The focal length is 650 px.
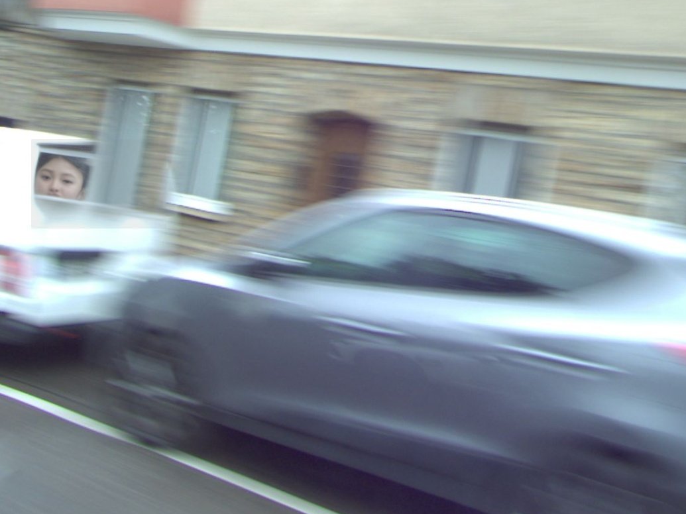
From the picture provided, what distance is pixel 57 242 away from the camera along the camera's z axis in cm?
519

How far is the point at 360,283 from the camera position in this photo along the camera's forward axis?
13.0ft

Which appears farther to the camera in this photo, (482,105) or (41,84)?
(41,84)

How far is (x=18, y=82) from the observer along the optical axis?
1040 centimetres

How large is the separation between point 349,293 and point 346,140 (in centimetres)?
484

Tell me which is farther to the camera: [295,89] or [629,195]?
[295,89]

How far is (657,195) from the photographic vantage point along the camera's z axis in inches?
228

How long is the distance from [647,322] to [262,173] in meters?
6.06

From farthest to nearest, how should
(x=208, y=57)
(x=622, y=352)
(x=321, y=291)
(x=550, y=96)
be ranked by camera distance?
(x=208, y=57)
(x=550, y=96)
(x=321, y=291)
(x=622, y=352)

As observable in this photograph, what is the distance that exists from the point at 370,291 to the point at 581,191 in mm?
3681

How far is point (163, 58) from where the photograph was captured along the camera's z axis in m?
9.05

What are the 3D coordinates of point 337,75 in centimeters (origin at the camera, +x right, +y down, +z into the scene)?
(-5, -204, 761)

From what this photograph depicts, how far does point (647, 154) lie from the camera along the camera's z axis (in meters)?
5.82

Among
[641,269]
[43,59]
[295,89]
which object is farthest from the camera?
[43,59]

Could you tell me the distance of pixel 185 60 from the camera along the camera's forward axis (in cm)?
886

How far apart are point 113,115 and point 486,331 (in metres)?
8.30

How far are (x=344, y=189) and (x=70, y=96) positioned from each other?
4.80 meters

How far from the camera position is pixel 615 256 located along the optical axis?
2.85 metres

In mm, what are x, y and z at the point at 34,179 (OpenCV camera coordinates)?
(-2282, -554, 5051)

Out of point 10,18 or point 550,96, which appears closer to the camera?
point 550,96

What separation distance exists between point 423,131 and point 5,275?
4.14 metres

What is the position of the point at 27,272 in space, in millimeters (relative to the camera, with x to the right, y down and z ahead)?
(-2312, 105, 5036)

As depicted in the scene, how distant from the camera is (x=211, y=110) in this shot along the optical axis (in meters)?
9.26
